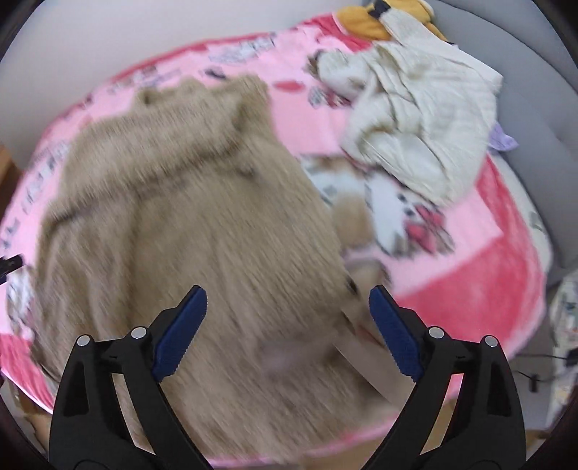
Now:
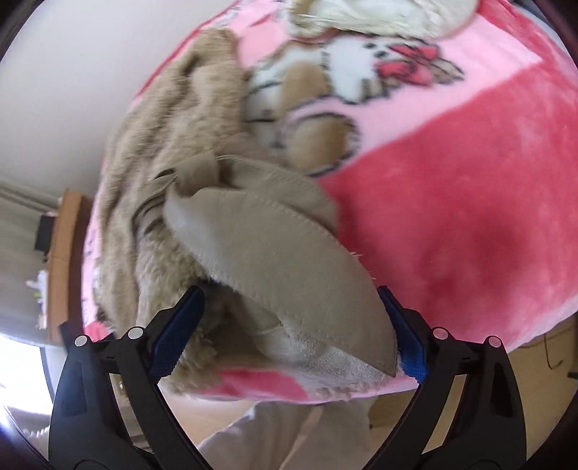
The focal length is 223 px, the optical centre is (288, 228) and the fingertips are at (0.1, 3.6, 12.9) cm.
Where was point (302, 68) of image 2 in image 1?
[357, 203]
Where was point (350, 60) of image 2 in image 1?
[386, 206]
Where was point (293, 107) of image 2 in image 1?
[351, 244]
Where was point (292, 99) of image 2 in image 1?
[351, 236]
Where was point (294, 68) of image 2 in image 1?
[350, 197]
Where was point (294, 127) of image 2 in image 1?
[354, 268]
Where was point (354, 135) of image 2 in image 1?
[388, 282]
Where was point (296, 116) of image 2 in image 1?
[355, 256]
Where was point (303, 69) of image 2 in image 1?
[358, 204]
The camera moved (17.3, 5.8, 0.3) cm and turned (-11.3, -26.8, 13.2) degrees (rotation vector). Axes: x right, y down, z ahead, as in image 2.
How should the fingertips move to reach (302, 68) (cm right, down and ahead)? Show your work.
Match in image 1: (357, 203)
Lens distortion: significant, but it mostly cancels in the depth
Corrected for the turn = (357, 203) rotated by (11.3, 26.8, -13.2) degrees = (494, 103)
Disparity in x = 494 − 302 = 192 px
Pixels from centre = 494 − 288 = 206 px
Depth = (focal length × move right − pixels from centre × move ahead) / disparity = (223 × 17.3 − 206 × 0.3) / 192 = (3857.9 − 61.8) / 192 = 3796.1 / 192 = 19.8 cm
Right of the camera ≈ 1.5 cm
Down from the camera ≈ -17.4 cm
Offset = (right, down, depth) − fingertips = (1.5, -17.4, 19.8) − (0.1, 3.6, 12.9) = (1.4, -21.0, 6.9) cm
Between the fingers? no
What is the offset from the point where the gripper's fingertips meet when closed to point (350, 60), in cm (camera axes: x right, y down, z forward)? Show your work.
Match in image 1: (386, 206)
Lens distortion: significant, but it mostly cancels in the depth
Corrected for the turn = (386, 206) rotated by (11.3, 26.8, -13.2) degrees = (552, 89)
Disparity in x = 552 − 350 = 202 px
Pixels from centre = 552 − 288 = 264 px
Depth = (focal length × move right − pixels from centre × move ahead) / disparity = (223 × 17.3 − 264 × 0.3) / 202 = (3857.9 − 79.2) / 202 = 3778.7 / 202 = 18.7 cm
Right of the camera ≈ 6.9 cm
Down from the camera ≈ -18.4 cm
Offset = (right, down, depth) − fingertips = (6.9, -18.4, 18.7) − (0.1, 3.6, 12.9) = (6.8, -22.0, 5.8) cm
Between the fingers? no
